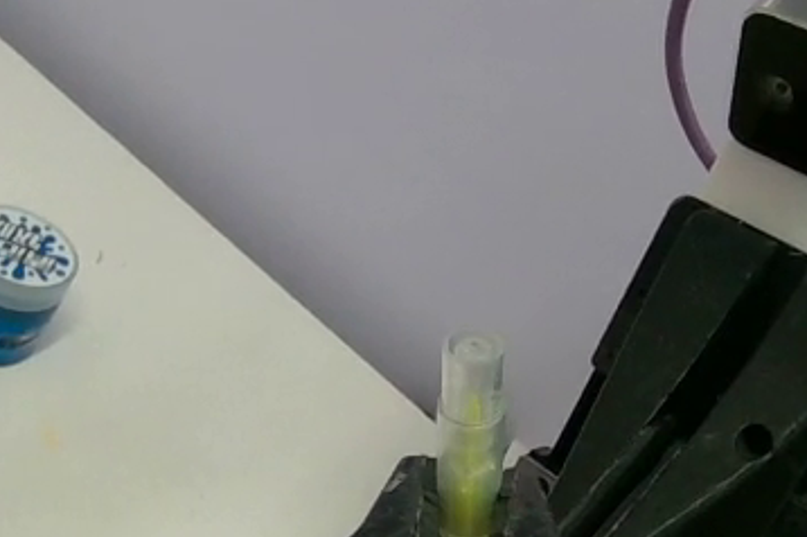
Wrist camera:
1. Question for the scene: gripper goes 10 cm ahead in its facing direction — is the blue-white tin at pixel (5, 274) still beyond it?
yes
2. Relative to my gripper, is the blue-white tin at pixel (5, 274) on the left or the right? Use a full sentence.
In the photo, the blue-white tin at pixel (5, 274) is found to the left of the gripper.
